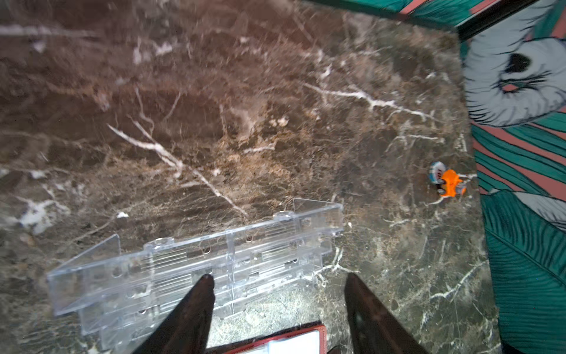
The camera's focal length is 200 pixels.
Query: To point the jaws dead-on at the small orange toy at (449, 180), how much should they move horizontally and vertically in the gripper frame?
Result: Right: 31.0 centimeters and down: 8.8 centimeters.
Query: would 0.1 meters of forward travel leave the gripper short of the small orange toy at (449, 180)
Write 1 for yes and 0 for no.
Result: 1
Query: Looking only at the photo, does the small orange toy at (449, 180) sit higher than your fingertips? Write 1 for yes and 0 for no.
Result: 1.
